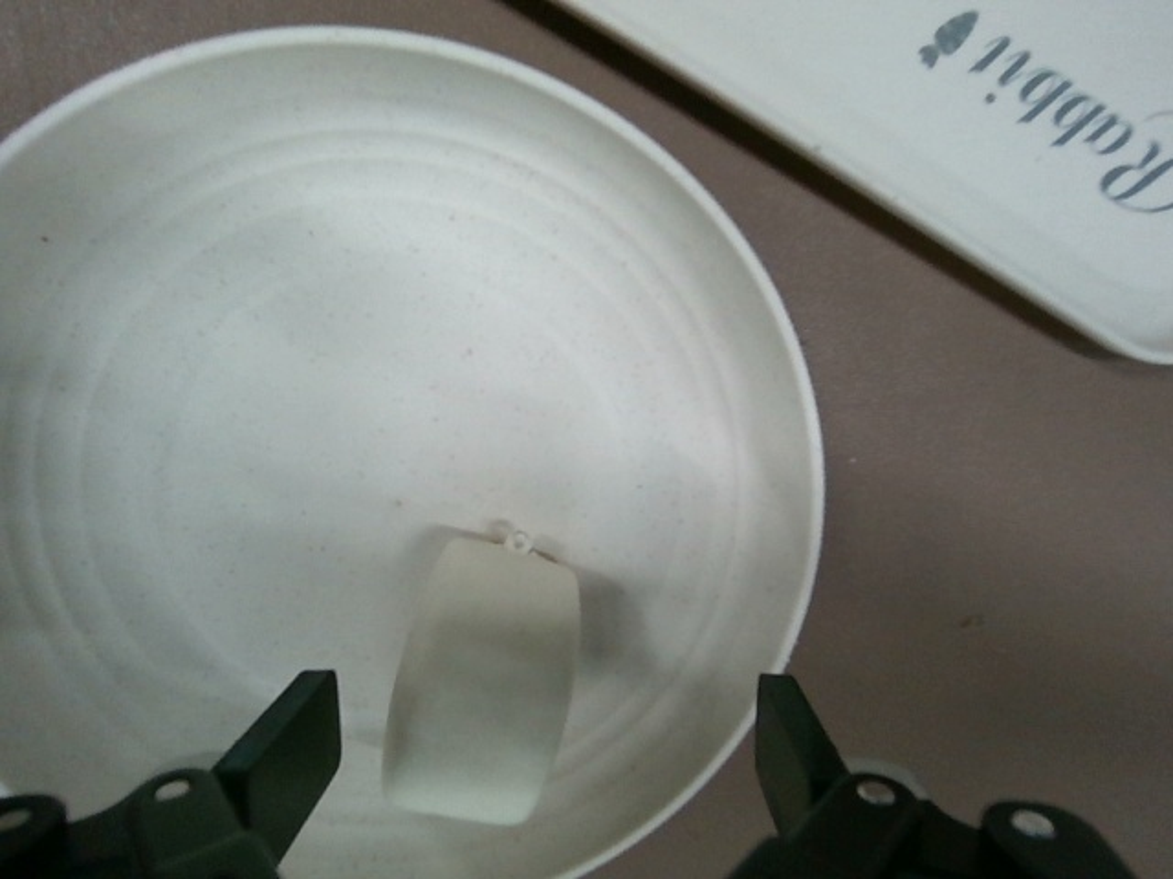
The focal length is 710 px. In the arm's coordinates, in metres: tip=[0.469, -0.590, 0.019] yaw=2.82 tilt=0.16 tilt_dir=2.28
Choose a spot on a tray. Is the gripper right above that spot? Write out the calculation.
Tray: at (1027, 147)
Where the gripper would land: (547, 715)
Offset right in the image ≈ 0.125 m
Offset up in the image ≈ 0.131 m
Image right, in the arm's axes = (cos(yaw), sin(yaw)) = (cos(2.82), sin(2.82)) = (-0.949, 0.316)
Image up, in the arm's axes = (-sin(yaw), cos(yaw)) = (-0.316, -0.949)
Move = offset right · image right + offset up · image up = 0.125 · (-0.949, 0.316) + 0.131 · (-0.316, -0.949) = (-0.160, -0.085) m
Target = tip + move = (0.469, -0.590) + (-0.160, -0.085) = (0.309, -0.675) m
Distance to move = √((-0.160)² + (-0.085)²) = 0.181 m
Lined up (within 0.02 m)? 0.181 ≥ 0.02, so no
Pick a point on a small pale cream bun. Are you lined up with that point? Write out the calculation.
Small pale cream bun: at (481, 687)
Where the gripper would land: (547, 715)
Offset right in the image ≈ -0.014 m
Offset up in the image ≈ 0.016 m
Image right, in the arm's axes = (cos(yaw), sin(yaw)) = (cos(2.82), sin(2.82)) = (-0.949, 0.316)
Image up, in the arm's axes = (-sin(yaw), cos(yaw)) = (-0.316, -0.949)
Move = offset right · image right + offset up · image up = -0.014 · (-0.949, 0.316) + 0.016 · (-0.316, -0.949) = (0.008, -0.020) m
Target = tip + move = (0.469, -0.590) + (0.008, -0.020) = (0.477, -0.610) m
Distance to move = √(0.008² + (-0.020)²) = 0.022 m
Lined up (within 0.02 m)? 0.022 ≥ 0.02, so no
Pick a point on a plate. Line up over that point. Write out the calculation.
Plate: at (220, 275)
Where the gripper would land: (547, 715)
Offset right in the image ≈ -0.070 m
Offset up in the image ≈ 0.101 m
Image right, in the arm's axes = (cos(yaw), sin(yaw)) = (cos(2.82), sin(2.82)) = (-0.949, 0.316)
Image up, in the arm's axes = (-sin(yaw), cos(yaw)) = (-0.316, -0.949)
Move = offset right · image right + offset up · image up = -0.070 · (-0.949, 0.316) + 0.101 · (-0.316, -0.949) = (0.035, -0.118) m
Target = tip + move = (0.469, -0.590) + (0.035, -0.118) = (0.504, -0.708) m
Distance to move = √(0.035² + (-0.118)²) = 0.123 m
Already lined up (within 0.02 m)? 0.123 ≥ 0.02, so no
